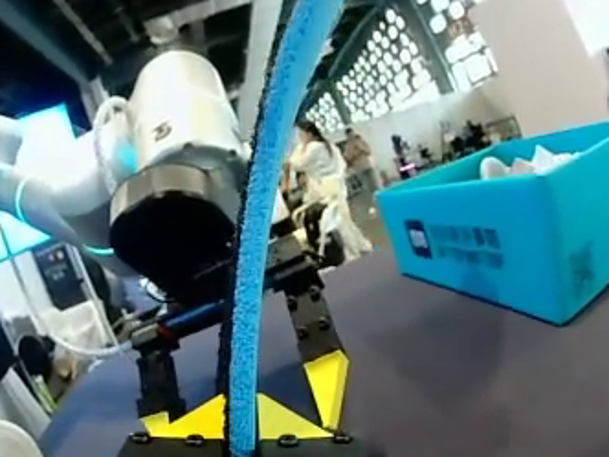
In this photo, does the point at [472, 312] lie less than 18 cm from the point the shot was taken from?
no
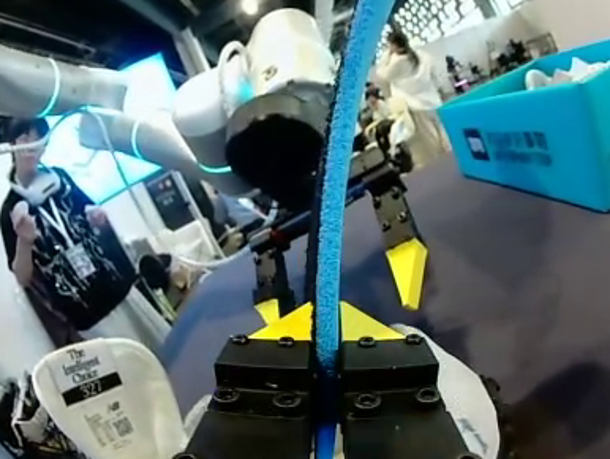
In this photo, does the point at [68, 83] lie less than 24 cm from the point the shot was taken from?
no
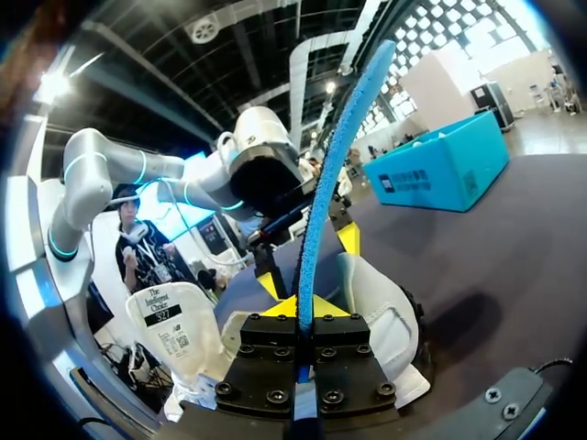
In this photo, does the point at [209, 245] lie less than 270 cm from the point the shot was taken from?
no
